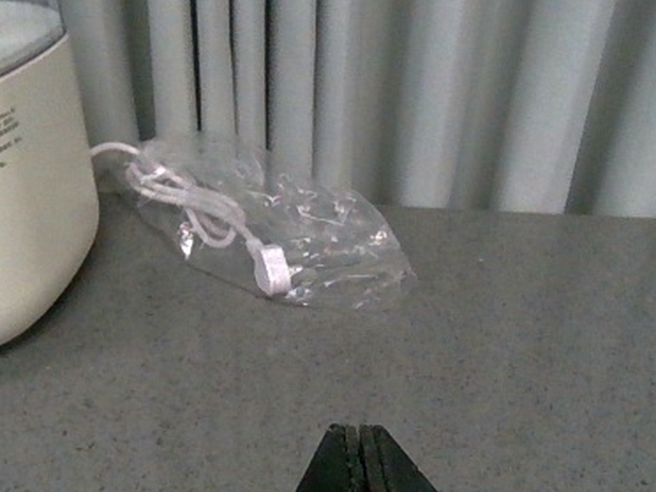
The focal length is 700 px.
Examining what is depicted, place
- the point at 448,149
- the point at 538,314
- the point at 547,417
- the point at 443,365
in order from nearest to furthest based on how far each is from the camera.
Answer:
the point at 547,417 → the point at 443,365 → the point at 538,314 → the point at 448,149

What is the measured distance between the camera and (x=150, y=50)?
56.8 centimetres

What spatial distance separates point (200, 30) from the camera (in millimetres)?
541

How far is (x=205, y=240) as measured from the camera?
0.533 meters

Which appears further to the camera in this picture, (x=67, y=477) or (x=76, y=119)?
(x=76, y=119)

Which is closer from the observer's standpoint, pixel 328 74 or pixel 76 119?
pixel 76 119

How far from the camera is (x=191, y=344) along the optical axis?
0.439 metres

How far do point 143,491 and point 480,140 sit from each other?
43.3cm

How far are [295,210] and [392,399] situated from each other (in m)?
0.174

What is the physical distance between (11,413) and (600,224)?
0.491 m

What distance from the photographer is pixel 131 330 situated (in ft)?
1.474

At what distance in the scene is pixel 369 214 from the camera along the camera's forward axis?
50.5cm

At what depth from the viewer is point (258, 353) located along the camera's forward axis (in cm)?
43.5

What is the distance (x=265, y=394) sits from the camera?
1.315ft

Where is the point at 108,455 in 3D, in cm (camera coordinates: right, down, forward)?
(-11.3, 10.8, 35.0)

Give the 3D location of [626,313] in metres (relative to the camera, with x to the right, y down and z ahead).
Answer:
(0.208, 0.047, 0.500)

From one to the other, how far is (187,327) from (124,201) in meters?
0.205

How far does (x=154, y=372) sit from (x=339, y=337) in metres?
0.121

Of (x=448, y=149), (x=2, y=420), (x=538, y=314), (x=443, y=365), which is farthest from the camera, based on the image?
(x=448, y=149)

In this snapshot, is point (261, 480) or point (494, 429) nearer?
point (261, 480)

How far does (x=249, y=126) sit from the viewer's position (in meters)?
0.589

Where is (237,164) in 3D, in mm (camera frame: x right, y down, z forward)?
(-74, -65, 572)

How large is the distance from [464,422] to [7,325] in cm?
26.5
